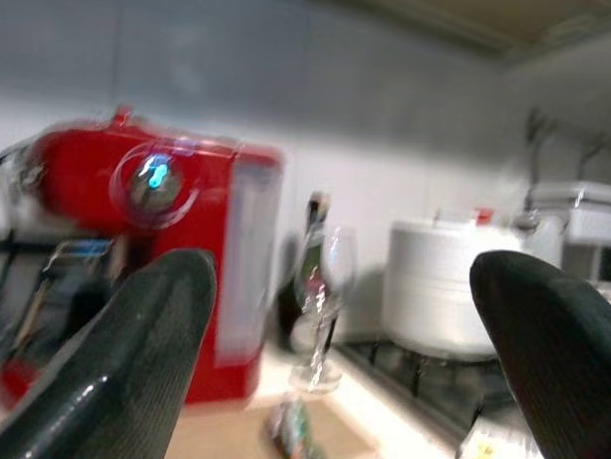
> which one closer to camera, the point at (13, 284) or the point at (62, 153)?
Going with the point at (62, 153).
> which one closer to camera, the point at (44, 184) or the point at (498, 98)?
Going with the point at (44, 184).
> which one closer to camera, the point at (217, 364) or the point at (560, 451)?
Going with the point at (560, 451).
